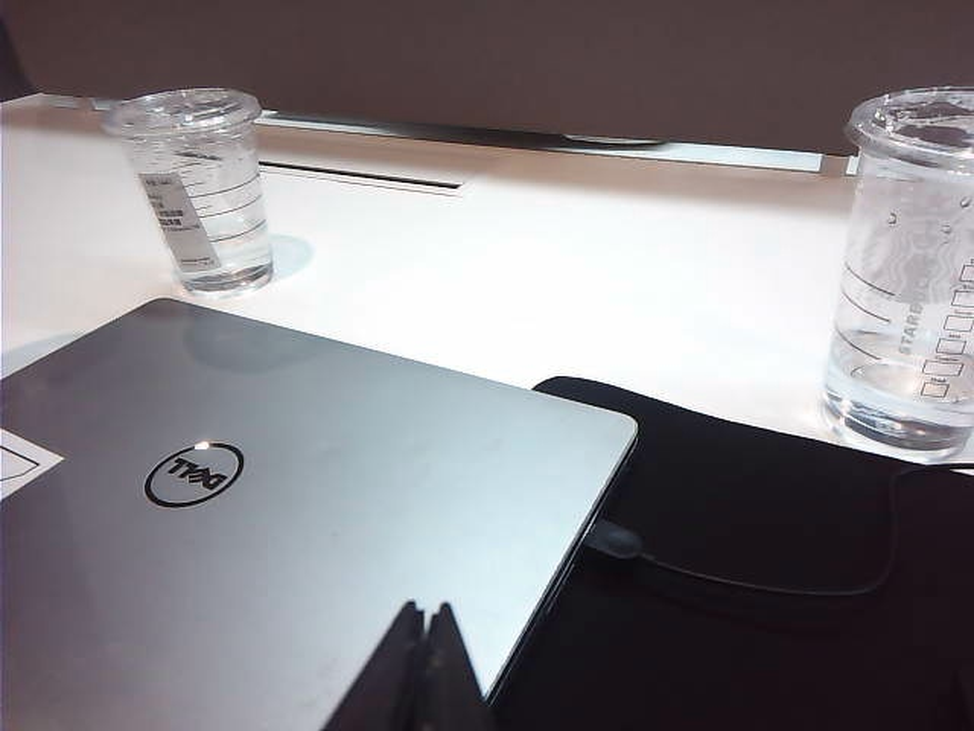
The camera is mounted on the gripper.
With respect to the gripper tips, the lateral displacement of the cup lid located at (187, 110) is 19.3 centimeters left.
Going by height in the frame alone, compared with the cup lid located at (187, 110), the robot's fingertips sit lower.
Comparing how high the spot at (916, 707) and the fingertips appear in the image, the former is lower.
